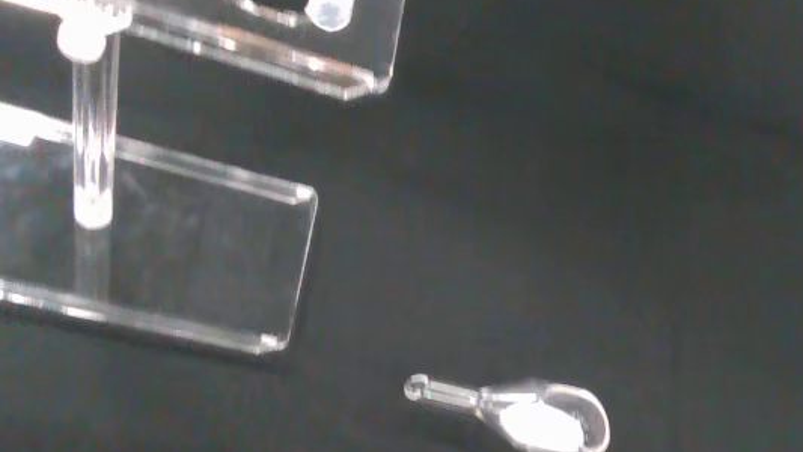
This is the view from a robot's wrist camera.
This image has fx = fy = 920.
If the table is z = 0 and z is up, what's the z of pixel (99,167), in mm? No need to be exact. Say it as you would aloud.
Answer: forty-six millimetres
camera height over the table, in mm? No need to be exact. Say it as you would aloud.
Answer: four hundred six millimetres
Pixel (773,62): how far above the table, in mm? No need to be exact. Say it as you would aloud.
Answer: twenty-four millimetres
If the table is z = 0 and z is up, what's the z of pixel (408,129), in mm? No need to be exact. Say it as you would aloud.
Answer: zero millimetres
